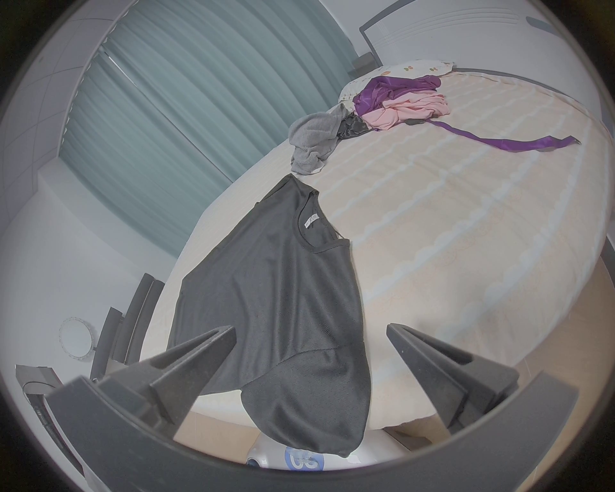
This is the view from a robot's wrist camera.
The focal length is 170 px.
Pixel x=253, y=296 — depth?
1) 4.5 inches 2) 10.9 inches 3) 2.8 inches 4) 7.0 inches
2
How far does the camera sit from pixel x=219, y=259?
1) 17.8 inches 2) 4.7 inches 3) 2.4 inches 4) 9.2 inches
1
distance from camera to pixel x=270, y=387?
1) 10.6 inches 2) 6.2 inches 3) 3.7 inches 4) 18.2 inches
2
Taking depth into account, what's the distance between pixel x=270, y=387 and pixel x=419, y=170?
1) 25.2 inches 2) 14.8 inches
2
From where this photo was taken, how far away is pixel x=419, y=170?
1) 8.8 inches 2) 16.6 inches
1
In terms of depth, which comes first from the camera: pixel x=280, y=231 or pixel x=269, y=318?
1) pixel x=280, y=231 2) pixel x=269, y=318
2
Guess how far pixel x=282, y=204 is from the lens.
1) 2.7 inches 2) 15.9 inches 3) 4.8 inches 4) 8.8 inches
2
